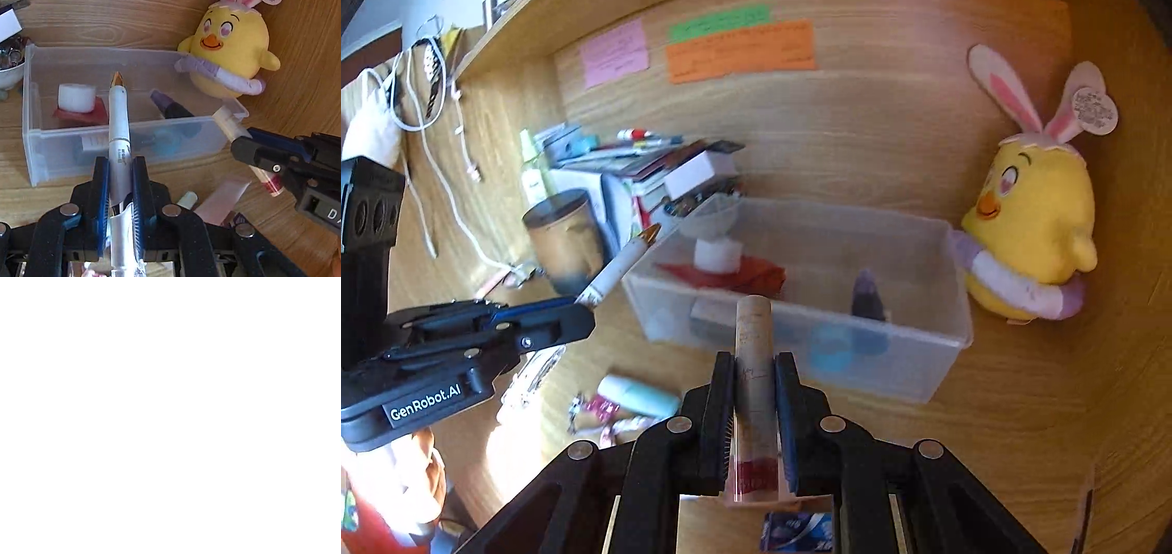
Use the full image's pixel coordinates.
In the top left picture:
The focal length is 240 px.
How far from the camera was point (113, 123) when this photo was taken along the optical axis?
13.0cm

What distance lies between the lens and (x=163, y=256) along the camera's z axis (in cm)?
7.4

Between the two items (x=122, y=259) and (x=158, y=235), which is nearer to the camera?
(x=158, y=235)

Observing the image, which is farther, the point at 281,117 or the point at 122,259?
the point at 281,117

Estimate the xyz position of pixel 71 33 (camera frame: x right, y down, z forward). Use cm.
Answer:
(-16.3, -17.7, 34.4)

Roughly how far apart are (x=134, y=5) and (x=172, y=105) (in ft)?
0.667

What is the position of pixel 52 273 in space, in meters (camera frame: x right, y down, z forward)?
(-0.029, 0.038, 0.051)

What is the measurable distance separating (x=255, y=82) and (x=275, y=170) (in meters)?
0.255

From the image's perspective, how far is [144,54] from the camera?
1.112ft

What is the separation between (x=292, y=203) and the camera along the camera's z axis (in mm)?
310

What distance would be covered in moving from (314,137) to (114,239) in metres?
0.173

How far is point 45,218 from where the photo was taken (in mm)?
70

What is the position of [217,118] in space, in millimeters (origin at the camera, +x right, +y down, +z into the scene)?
(37, -15, 182)

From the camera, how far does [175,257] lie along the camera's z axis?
0.242 feet

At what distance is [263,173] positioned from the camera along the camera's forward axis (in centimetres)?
16.7

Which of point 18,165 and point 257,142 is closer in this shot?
point 257,142

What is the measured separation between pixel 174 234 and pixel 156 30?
1.375ft

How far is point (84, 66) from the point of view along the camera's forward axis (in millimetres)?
308

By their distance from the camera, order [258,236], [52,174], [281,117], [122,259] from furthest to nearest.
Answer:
[281,117]
[52,174]
[122,259]
[258,236]

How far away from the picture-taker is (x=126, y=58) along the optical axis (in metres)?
0.329

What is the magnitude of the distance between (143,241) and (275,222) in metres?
0.260

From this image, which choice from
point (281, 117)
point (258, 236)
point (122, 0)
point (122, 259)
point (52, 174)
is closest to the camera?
point (258, 236)

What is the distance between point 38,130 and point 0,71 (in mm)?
149
